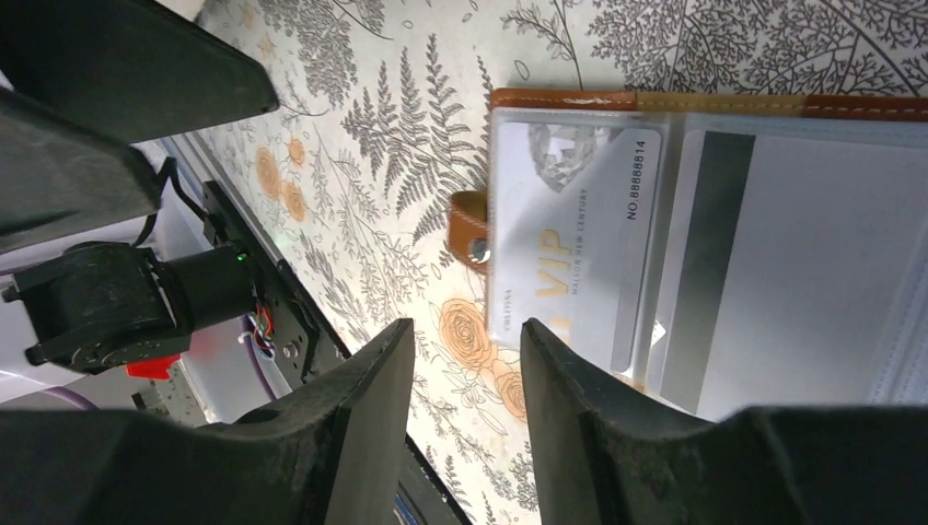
* **the card holder at [610, 295] sideways correction:** right by 0.049 m
